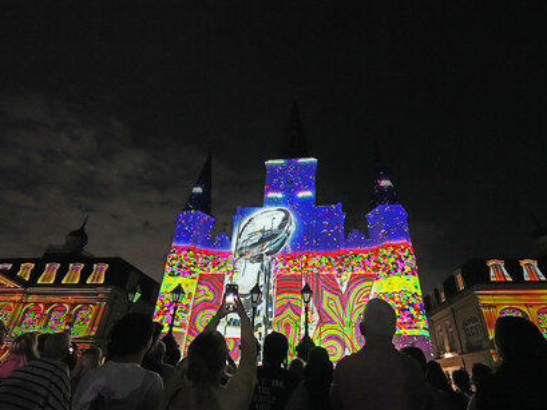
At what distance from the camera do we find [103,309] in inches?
1042

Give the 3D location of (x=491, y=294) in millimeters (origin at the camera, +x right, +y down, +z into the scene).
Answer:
(17941, 7427, 23265)

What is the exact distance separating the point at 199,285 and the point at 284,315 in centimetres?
627

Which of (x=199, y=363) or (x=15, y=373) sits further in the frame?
(x=15, y=373)

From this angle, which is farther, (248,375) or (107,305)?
(107,305)

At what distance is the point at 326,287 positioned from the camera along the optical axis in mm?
18601

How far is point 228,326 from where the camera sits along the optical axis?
1843 cm

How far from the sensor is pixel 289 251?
68.8 feet

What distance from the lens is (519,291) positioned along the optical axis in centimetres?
2263

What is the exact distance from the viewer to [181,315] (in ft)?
64.0

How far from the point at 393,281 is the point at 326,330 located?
16.9 ft

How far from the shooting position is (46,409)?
110 inches

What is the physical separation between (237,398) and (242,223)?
20364 millimetres

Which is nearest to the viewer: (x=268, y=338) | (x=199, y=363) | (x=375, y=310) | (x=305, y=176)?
(x=199, y=363)

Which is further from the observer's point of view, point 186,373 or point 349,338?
point 349,338

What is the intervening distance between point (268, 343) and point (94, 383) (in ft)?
5.07

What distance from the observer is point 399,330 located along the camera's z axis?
1629cm

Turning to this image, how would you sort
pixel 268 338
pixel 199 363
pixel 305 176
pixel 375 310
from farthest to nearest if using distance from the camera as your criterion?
1. pixel 305 176
2. pixel 268 338
3. pixel 375 310
4. pixel 199 363

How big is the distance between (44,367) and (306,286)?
29.4 ft

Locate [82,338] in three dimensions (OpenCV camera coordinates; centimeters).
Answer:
(-1518, 1084, 2514)

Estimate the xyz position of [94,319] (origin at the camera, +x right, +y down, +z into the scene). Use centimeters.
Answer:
(-1471, 967, 2604)

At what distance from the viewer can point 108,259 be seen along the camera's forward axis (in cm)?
3001

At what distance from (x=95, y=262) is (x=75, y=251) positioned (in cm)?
627
